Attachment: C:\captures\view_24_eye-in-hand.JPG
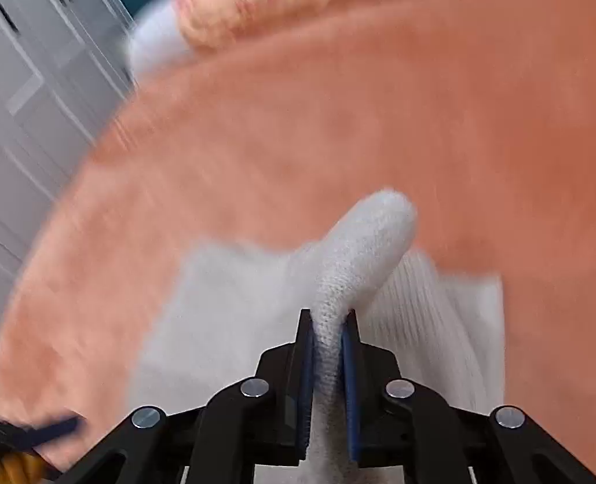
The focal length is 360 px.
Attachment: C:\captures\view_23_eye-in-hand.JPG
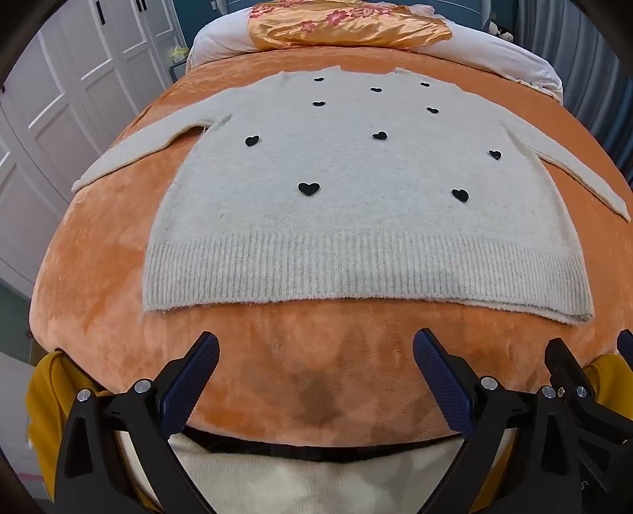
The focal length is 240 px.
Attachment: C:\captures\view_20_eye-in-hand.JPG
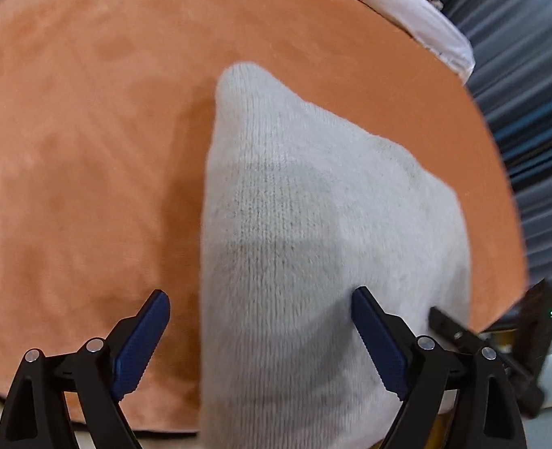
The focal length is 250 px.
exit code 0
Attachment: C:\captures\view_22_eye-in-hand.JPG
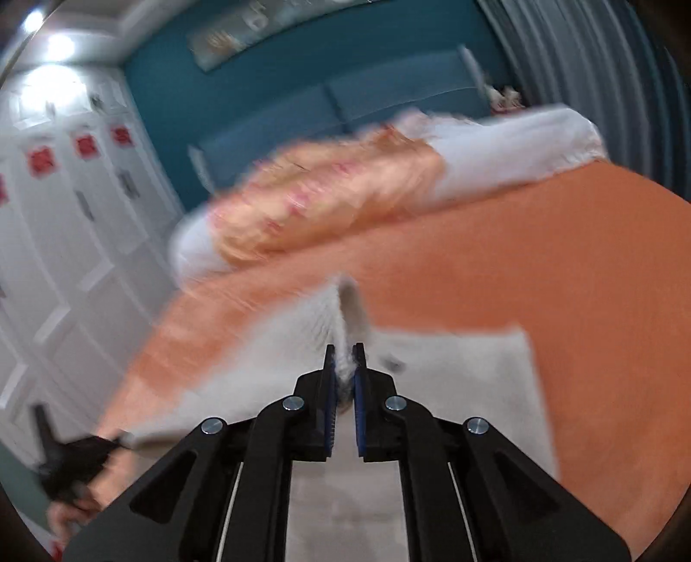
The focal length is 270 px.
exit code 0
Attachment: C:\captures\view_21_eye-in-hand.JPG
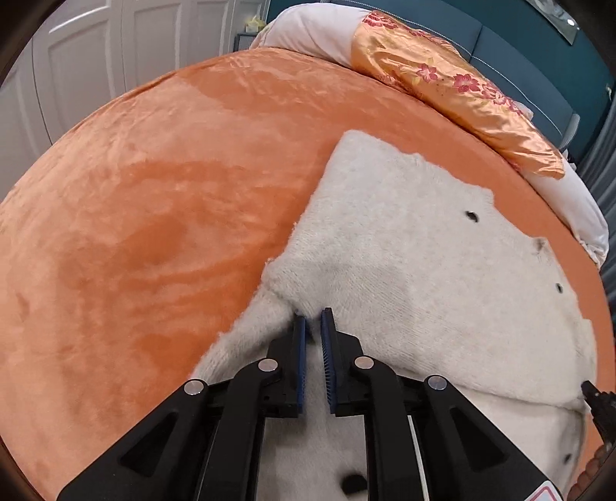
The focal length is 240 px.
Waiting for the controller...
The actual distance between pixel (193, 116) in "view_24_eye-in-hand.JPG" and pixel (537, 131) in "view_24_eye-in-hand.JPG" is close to 632 mm.
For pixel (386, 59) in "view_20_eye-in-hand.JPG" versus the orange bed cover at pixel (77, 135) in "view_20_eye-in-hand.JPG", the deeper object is pixel (386, 59) in "view_20_eye-in-hand.JPG".
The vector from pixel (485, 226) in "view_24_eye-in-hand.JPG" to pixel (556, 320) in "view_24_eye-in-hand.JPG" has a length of 105 mm.
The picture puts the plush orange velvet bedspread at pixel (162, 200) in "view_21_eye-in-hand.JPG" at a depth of 139 mm.
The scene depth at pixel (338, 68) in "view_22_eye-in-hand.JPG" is 1245 mm.
